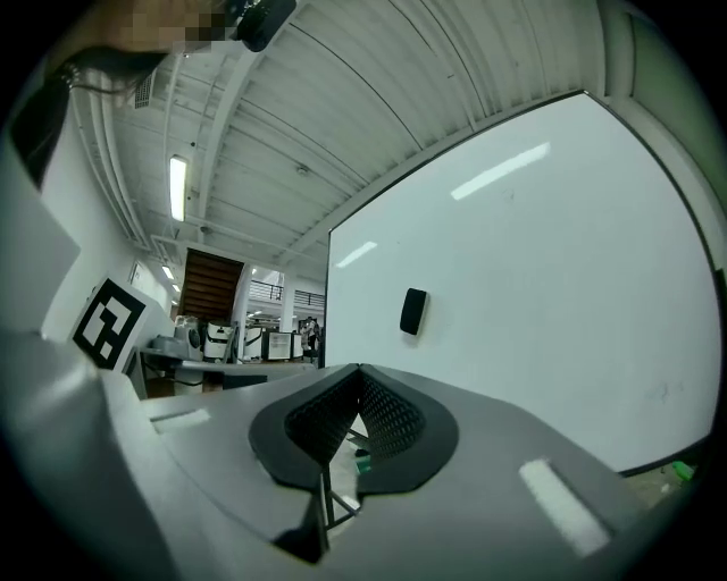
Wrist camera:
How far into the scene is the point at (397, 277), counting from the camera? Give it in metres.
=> 0.47 m.
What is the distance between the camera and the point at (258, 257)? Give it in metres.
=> 3.04 m.
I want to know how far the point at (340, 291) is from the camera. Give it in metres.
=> 0.65 m.
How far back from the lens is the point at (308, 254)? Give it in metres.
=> 3.10 m.
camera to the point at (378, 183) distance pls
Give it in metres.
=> 1.70 m.
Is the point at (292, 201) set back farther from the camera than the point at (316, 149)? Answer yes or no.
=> Yes.
